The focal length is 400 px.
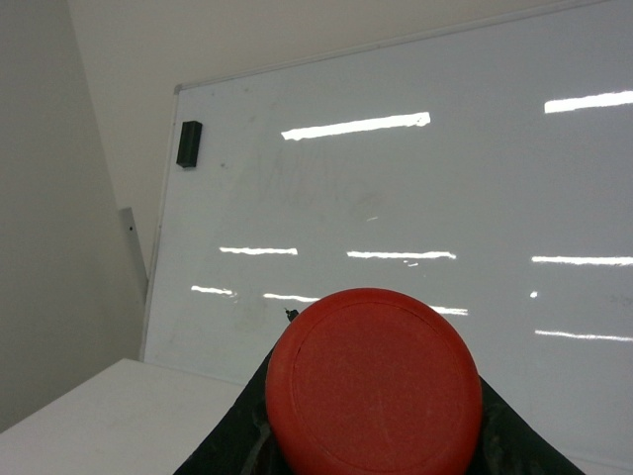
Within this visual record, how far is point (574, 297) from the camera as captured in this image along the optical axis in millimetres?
649

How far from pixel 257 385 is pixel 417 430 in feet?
0.10

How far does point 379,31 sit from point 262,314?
72.3 centimetres

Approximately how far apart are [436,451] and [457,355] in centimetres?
1.7

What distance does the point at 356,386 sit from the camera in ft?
0.22

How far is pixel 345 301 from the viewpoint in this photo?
0.252 feet

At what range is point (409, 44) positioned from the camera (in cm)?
83.6

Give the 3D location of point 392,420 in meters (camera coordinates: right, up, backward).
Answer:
(0.011, -0.029, -0.064)

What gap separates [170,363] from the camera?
1.01m

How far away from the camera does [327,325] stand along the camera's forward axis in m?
0.07

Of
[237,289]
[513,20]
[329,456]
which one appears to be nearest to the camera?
[329,456]

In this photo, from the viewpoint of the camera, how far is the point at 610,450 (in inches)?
23.66

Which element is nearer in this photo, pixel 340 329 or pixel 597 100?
pixel 340 329

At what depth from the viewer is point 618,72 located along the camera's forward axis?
2.170 ft

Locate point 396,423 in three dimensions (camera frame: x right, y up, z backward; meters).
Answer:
(0.012, -0.029, -0.064)

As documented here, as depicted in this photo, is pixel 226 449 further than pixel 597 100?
No
